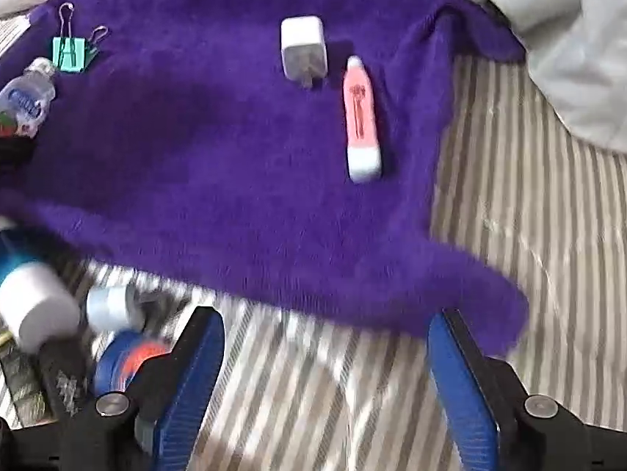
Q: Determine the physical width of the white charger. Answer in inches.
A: 1.1
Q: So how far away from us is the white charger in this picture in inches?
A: 9.9
